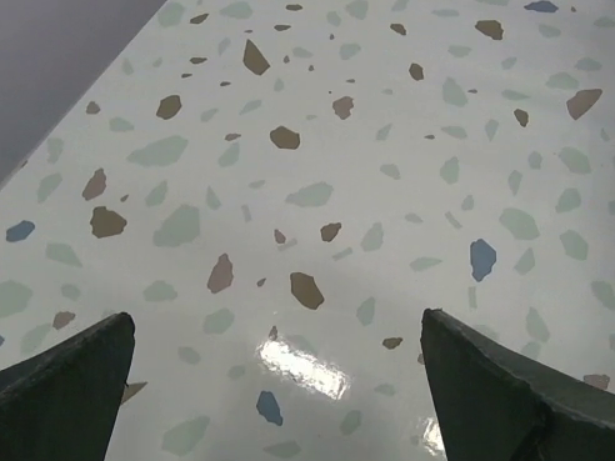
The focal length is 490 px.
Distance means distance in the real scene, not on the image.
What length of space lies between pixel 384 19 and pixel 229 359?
0.231 m

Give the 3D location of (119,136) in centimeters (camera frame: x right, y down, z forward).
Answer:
(-11.0, -5.5, 28.5)

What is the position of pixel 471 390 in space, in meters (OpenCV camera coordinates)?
(0.036, 0.035, 0.107)

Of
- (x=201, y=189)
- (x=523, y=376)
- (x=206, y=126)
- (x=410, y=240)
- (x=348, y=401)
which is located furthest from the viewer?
(x=206, y=126)

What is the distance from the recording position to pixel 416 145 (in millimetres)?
265

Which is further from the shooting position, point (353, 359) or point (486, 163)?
point (486, 163)

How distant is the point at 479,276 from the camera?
227 mm

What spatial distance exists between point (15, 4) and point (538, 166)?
0.307 metres

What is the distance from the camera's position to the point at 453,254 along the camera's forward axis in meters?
0.233

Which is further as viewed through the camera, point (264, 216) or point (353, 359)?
point (264, 216)

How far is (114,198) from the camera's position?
0.265 m

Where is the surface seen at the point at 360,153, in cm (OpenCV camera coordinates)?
(2.9, -4.2, 26.5)

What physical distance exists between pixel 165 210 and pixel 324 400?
128mm

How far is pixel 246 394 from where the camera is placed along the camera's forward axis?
0.209 metres

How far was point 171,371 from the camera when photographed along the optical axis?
216mm

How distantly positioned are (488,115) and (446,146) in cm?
3.2

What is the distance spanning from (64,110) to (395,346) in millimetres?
267

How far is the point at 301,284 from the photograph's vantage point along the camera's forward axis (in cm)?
23.2

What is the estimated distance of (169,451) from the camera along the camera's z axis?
201mm

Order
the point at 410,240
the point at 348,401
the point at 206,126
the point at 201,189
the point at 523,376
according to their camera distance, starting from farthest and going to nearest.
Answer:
the point at 206,126 → the point at 201,189 → the point at 410,240 → the point at 348,401 → the point at 523,376

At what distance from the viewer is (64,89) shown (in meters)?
0.323

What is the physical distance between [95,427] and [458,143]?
8.63 inches

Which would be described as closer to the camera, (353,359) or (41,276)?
(353,359)
